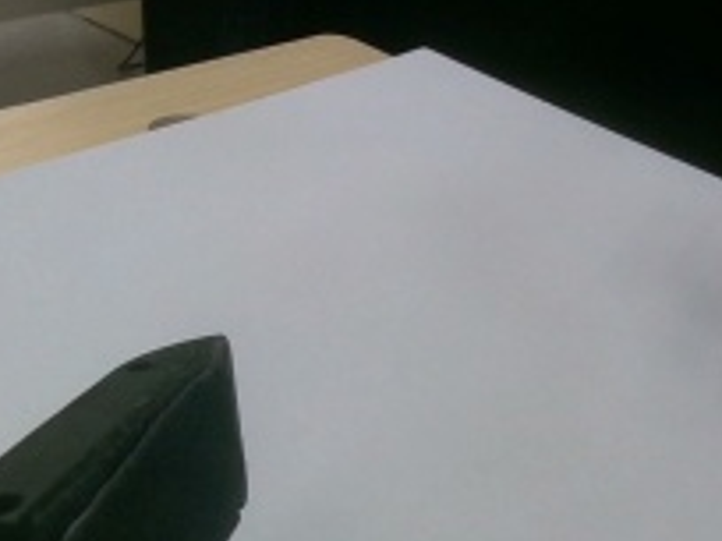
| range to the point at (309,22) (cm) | 149 |
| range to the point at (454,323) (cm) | 40 |
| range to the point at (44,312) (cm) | 37 |
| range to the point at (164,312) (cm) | 38 |
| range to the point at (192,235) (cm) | 44 |
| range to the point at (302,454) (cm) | 32 |
